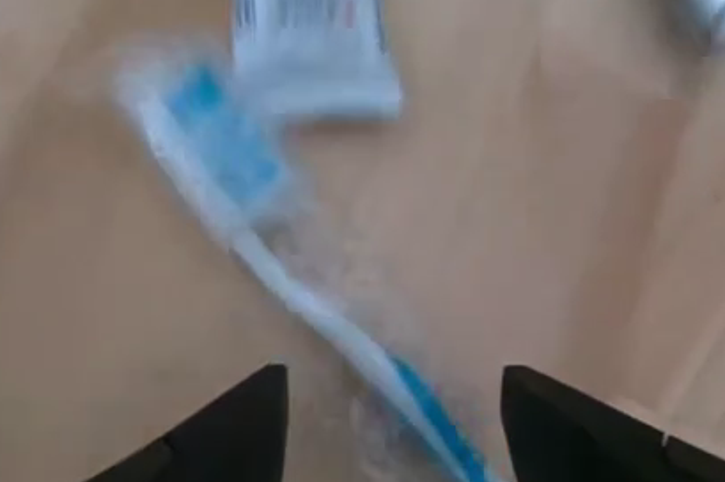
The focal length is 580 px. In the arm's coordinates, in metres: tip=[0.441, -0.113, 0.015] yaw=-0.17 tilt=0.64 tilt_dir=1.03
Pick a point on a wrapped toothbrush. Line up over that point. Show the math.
Wrapped toothbrush: pixel (305, 309)
Going straight down, the gripper lands at: (379, 399)
Gap right in the picture ≈ -0.016 m
Gap up in the picture ≈ 0.020 m
Picture right, in the arm's axes = (cos(yaw), sin(yaw)) = (cos(-0.17), sin(-0.17)) = (0.986, -0.169)
Picture up, in the arm's axes = (-sin(yaw), cos(yaw)) = (0.169, 0.986)
Move = gap right · picture right + gap up · picture up = -0.016 · (0.986, -0.169) + 0.020 · (0.169, 0.986) = (-0.012, 0.022) m
Target = tip + move = (0.441, -0.113) + (-0.012, 0.022) = (0.429, -0.091) m
Distance to move = √((-0.012)² + 0.022²) = 0.025 m
Lined up before moving (within 0.02 m)? 0.025 ≥ 0.02, so no
